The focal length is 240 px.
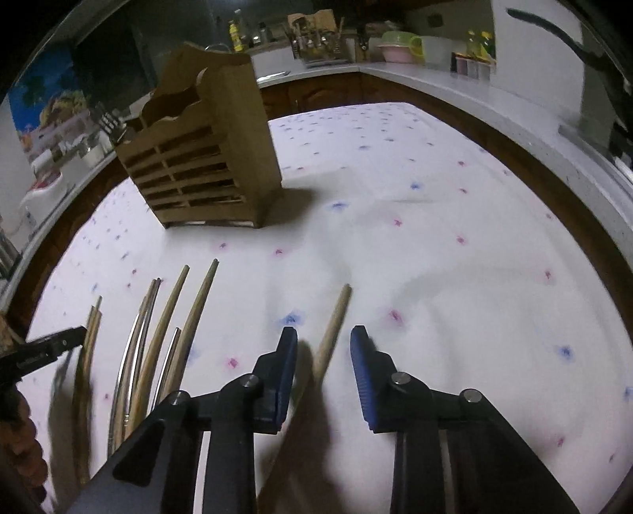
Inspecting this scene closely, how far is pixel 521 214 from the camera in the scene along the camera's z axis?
0.154m

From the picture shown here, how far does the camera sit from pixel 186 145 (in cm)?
14.5

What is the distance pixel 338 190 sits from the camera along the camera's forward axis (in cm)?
21.3

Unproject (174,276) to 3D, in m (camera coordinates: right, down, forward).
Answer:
(-0.127, 0.005, 0.182)

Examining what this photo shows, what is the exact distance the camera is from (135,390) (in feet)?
0.391

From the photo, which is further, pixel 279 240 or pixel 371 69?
pixel 371 69

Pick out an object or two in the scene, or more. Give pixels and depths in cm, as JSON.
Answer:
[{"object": "single wooden chopstick", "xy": [334, 328], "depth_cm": 13.1}]

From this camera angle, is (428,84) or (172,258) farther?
(428,84)

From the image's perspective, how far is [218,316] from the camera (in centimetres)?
15.0

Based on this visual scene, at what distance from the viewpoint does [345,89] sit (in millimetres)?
924

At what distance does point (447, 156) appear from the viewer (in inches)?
8.96

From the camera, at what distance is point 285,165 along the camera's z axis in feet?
0.883

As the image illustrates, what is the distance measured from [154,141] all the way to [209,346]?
168mm

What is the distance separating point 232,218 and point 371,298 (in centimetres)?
13.9

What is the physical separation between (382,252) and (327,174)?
120 millimetres

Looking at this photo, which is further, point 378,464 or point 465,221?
point 465,221

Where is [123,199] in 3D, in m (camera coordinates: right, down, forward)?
(-0.404, -0.146, 0.359)

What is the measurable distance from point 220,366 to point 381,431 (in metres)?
0.101
